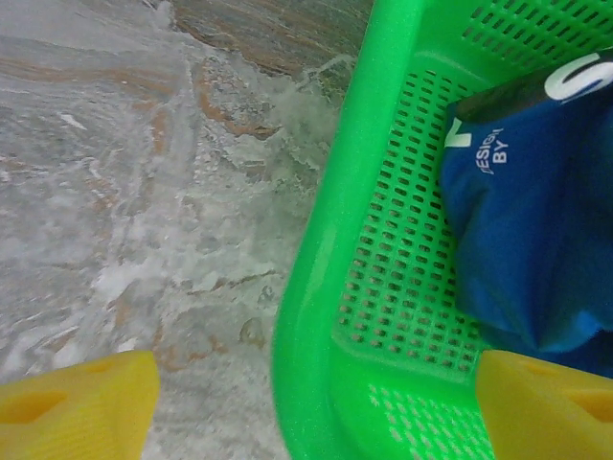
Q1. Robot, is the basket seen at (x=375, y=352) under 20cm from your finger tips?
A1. Yes

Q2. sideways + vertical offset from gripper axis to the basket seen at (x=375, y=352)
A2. 3.4cm right and 8.0cm down

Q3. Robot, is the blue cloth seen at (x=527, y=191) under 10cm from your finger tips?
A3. No

